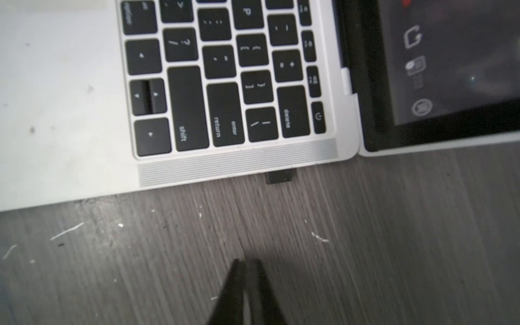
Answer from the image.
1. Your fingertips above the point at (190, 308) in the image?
yes
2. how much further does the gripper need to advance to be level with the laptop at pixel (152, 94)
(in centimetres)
~3.1 cm
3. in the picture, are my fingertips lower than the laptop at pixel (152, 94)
yes
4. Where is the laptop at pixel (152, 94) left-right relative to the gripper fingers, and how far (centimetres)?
4.9 cm left
